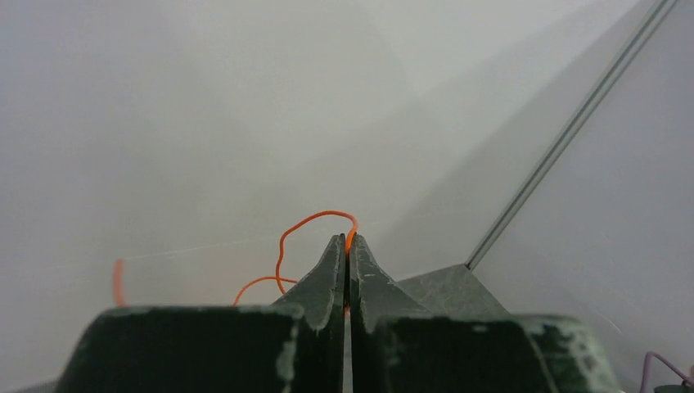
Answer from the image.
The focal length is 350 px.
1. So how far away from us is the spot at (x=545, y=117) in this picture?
82.5 cm.
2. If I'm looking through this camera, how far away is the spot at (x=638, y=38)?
77.6 cm.
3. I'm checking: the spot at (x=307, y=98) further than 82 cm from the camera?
No.
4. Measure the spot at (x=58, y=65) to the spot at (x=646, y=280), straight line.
110.4 cm.
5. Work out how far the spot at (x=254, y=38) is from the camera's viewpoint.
38.0 cm.
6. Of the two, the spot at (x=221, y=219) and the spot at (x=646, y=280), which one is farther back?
The spot at (x=646, y=280).
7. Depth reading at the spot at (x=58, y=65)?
30.8 cm.
